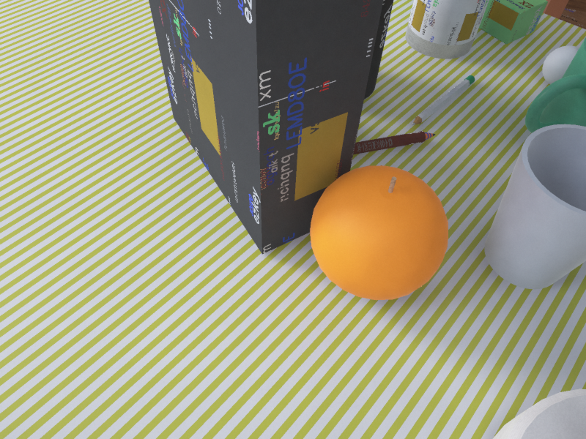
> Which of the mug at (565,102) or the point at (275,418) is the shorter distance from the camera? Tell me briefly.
The point at (275,418).
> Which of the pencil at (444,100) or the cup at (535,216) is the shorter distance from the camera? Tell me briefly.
The cup.
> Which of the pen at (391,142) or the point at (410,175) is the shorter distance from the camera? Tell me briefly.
The point at (410,175).
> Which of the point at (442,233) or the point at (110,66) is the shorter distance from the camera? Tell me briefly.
The point at (442,233).
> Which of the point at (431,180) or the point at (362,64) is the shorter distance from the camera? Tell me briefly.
The point at (362,64).
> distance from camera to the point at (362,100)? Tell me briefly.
Maybe 24.9 centimeters.
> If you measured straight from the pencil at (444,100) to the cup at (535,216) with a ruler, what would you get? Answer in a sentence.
I'd say 18.8 centimeters.
